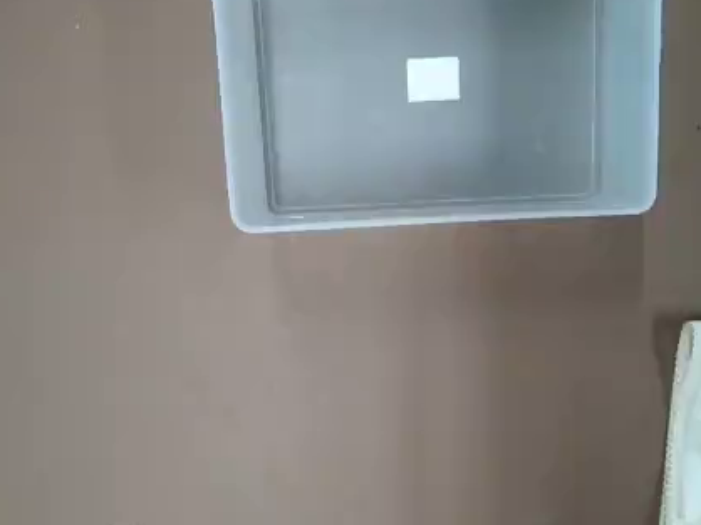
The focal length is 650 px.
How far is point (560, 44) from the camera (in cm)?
56.3
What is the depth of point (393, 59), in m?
0.566
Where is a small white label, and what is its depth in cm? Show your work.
Location: (431, 81)
Edges: (408, 80), (458, 77)
Apparent span = sqrt((458 - 408)^2 + (80 - 77)^2) = 50 px
Physical span ≈ 4.4 cm
Depth = focal length * physical span / apparent span = 650 * 4.4 / 50 = 57.2 cm
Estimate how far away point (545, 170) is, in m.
0.582
